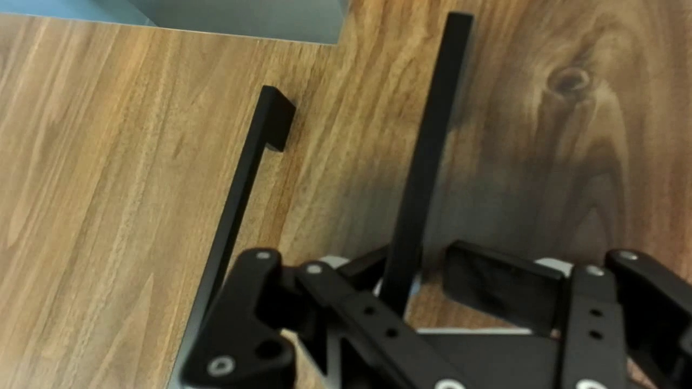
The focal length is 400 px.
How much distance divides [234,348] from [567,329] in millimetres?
72

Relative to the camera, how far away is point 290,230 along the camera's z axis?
0.25 metres

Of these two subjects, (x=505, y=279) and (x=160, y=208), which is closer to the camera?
(x=505, y=279)

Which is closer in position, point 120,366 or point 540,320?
point 540,320

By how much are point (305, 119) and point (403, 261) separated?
0.17m

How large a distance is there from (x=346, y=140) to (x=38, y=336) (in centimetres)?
26.1

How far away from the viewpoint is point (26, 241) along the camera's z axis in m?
0.31

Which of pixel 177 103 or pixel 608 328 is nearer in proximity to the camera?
pixel 608 328

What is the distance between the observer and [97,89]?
326 mm

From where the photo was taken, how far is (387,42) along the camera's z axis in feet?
0.87

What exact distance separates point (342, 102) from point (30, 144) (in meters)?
0.27

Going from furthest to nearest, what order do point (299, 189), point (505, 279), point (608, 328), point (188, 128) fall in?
point (188, 128), point (299, 189), point (505, 279), point (608, 328)

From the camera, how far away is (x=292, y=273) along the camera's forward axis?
122 mm

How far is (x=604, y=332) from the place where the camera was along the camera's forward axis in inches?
3.33

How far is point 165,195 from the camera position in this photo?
0.28 metres

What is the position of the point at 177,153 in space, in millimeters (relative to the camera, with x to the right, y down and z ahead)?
(-126, -31, 289)

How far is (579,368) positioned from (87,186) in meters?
0.34

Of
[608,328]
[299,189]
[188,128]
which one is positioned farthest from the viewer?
[188,128]

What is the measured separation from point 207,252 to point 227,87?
0.395 ft

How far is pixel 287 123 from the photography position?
26.5 centimetres

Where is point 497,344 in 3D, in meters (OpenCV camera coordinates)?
(0.034, 0.034, 0.091)

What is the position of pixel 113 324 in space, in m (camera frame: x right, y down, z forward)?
(-0.160, 0.088, 0.270)

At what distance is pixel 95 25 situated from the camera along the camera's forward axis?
0.34 m
